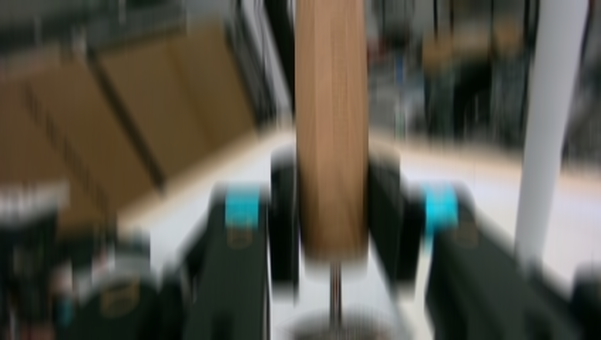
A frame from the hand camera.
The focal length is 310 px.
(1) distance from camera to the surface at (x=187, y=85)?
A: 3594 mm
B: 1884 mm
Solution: B: 1884 mm
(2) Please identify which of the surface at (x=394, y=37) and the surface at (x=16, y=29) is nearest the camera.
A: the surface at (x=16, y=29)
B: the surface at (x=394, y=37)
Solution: A: the surface at (x=16, y=29)
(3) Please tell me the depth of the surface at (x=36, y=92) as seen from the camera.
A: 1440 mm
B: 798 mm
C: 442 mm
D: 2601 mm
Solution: A: 1440 mm
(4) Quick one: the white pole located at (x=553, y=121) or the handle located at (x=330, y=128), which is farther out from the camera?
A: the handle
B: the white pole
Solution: B: the white pole
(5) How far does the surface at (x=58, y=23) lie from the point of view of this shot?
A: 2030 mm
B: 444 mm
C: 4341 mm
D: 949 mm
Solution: D: 949 mm
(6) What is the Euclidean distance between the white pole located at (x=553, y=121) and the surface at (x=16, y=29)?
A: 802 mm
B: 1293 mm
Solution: B: 1293 mm
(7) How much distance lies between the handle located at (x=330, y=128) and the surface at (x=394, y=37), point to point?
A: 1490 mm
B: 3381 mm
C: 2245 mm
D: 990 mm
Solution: B: 3381 mm
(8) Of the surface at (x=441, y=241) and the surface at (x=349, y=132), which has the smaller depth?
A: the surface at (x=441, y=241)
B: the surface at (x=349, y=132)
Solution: A: the surface at (x=441, y=241)
